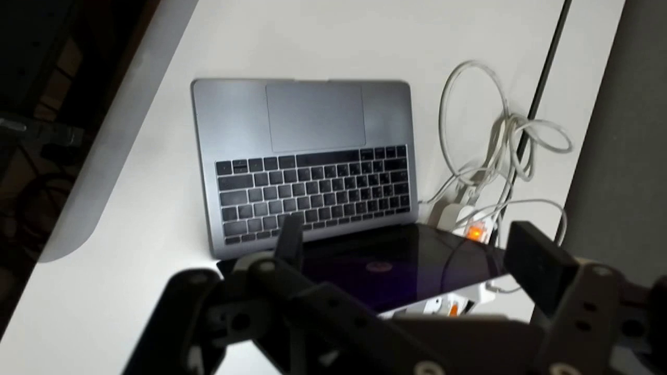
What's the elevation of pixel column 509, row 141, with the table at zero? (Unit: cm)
3.5 cm
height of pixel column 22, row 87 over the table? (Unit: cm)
3.1 cm
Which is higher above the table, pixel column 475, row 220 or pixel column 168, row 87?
pixel column 475, row 220
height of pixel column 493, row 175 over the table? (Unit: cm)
2.1 cm
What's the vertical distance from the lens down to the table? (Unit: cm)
47.2 cm
